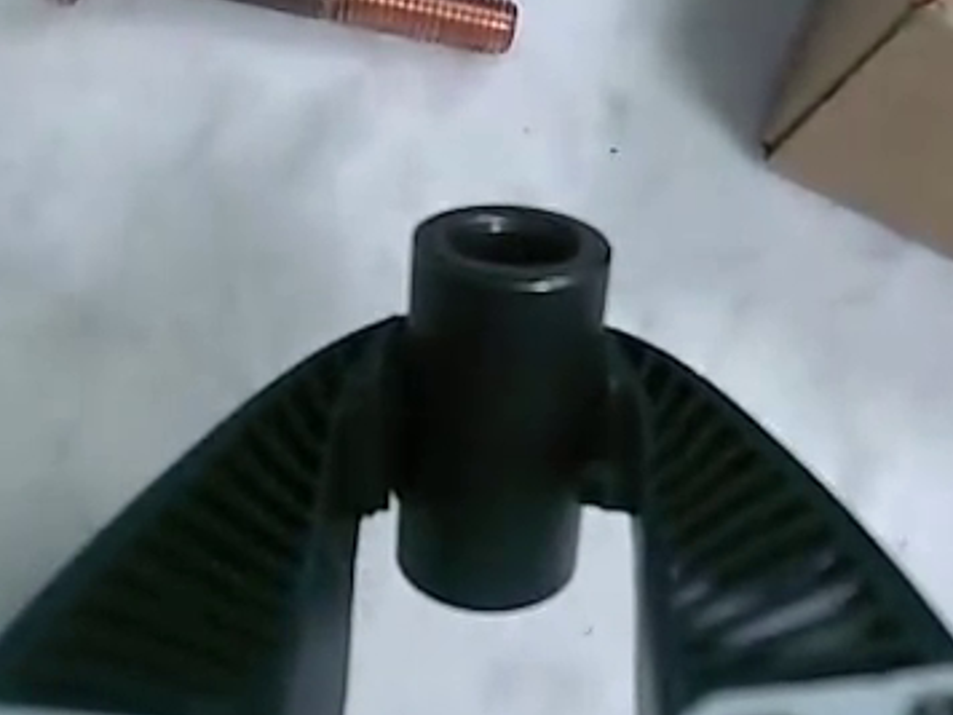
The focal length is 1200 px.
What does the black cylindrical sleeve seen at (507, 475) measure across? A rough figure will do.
2 cm.
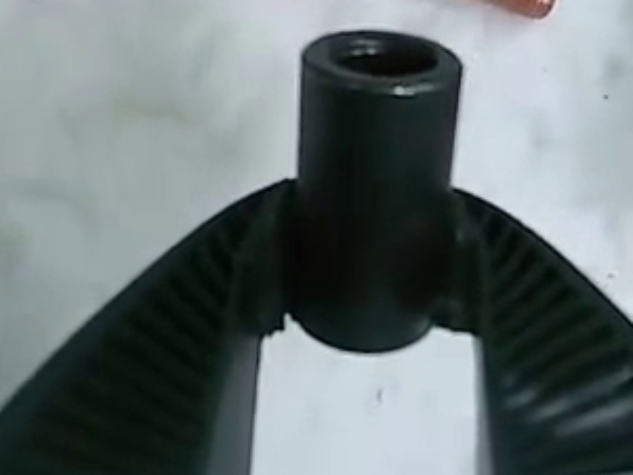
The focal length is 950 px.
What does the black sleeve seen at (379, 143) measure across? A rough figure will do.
2 cm.
